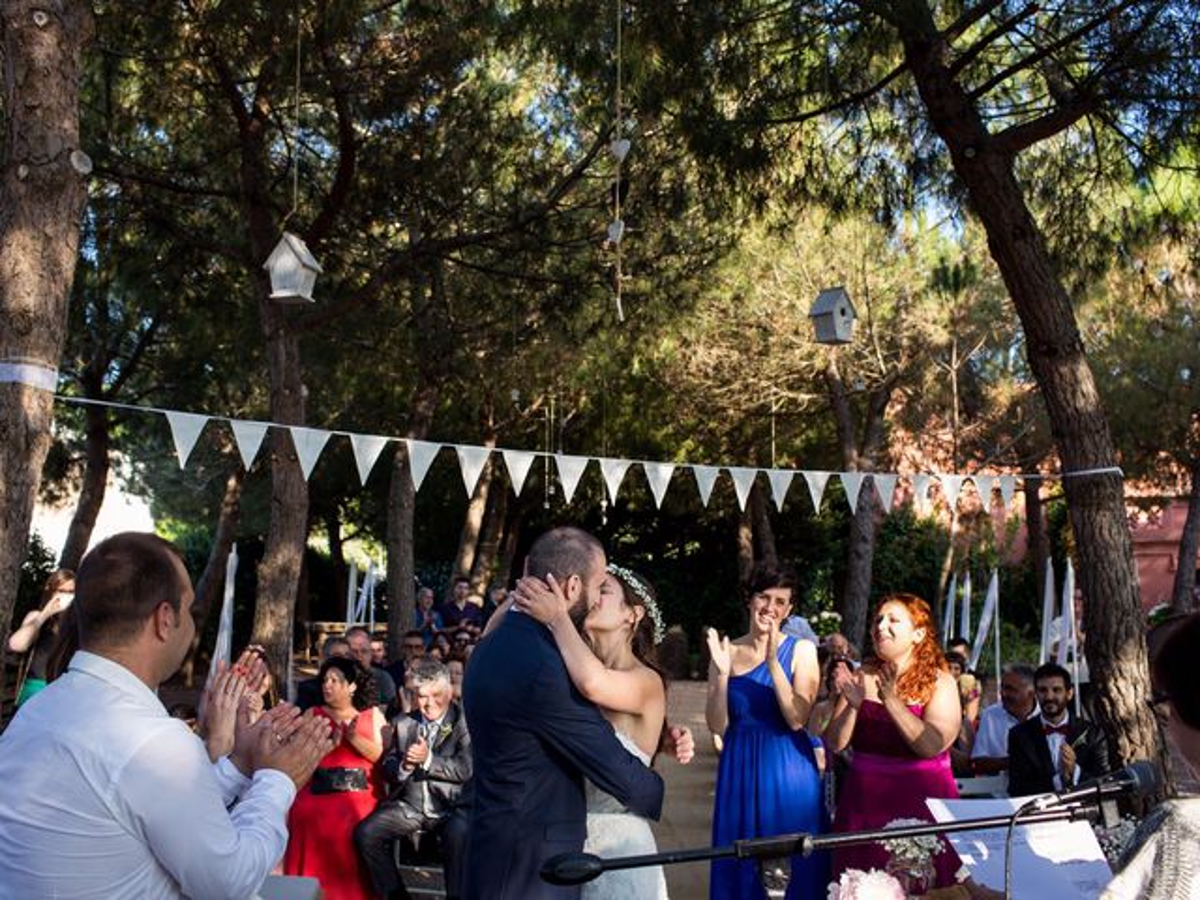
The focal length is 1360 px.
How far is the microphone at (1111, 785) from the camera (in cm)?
224.4
